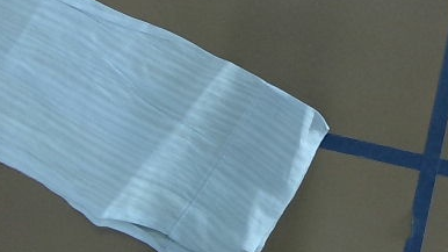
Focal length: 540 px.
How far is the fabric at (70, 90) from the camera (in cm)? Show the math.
Real span ≈ 11.6 cm
Endpoints: (22, 171), (118, 12)
Apparent span = √((118 - 22)² + (171 - 12)²) = 186 px
Depth = focal length · real span / apparent span = 540 · 11.6 / 186 = 33.7 cm
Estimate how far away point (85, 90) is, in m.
0.337
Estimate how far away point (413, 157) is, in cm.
32.3
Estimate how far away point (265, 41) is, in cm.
33.4
